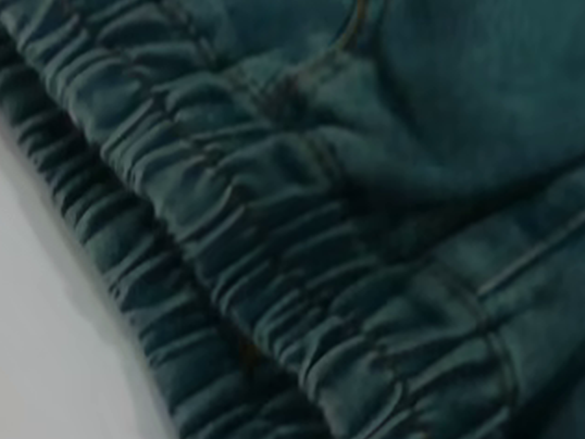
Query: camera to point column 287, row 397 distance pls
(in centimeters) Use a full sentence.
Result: The z-distance from the camera to point column 287, row 397 is 24.2 centimeters.
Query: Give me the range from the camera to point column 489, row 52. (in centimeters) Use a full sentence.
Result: Point column 489, row 52 is at a depth of 29.4 centimeters.
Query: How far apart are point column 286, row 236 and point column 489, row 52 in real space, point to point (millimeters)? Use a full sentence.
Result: distance from point column 286, row 236 to point column 489, row 52 is roughly 83 millimeters
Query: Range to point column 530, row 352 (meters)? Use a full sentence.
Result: The camera sees point column 530, row 352 at a depth of 0.252 meters.
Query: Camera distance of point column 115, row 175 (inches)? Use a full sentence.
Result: From the viewpoint of this photo, point column 115, row 175 is 10.3 inches away.
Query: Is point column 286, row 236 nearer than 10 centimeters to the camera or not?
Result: no
